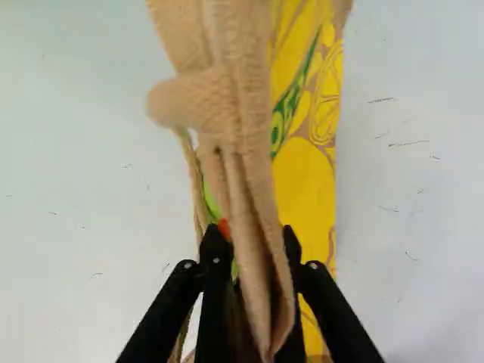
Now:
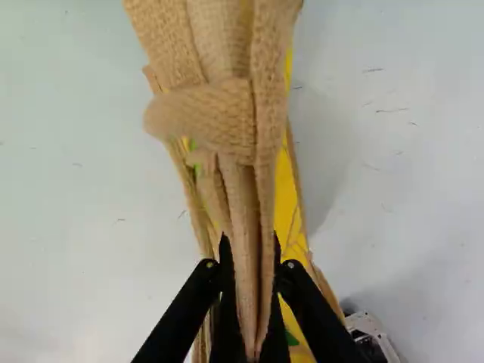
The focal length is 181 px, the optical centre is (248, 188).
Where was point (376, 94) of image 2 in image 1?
[389, 125]
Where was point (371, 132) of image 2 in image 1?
[386, 168]
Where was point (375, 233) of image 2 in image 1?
[397, 285]
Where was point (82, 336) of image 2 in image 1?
out of view
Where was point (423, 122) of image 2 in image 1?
[447, 156]
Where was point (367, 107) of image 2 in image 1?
[379, 140]
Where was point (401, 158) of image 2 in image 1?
[424, 197]
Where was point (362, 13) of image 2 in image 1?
[367, 37]
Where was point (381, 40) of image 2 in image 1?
[391, 65]
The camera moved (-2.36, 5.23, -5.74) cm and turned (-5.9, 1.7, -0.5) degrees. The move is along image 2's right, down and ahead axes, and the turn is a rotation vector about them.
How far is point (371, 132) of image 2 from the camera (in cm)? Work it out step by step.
Match in image 1: (386, 168)
Lens distortion: small
Without the rotation = (386, 168) rotated by (5.9, -1.7, 0.5) degrees = (380, 151)
Disparity in y = 151 - 132 = 19 px
Pixels from centre = 151 - 188 = -37 px
Depth = (focal length · move down - pixels from centre · move ahead) / disparity = (181 · 5.23 - (-37) · (-5.74)) / 19 = (946.63 - 212.38) / 19 = 734.25 / 19 = 38.6 cm
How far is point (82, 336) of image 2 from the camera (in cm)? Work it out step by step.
Match in image 1: out of view, so can't triangulate
Depth by eye ≈ 60.8 cm
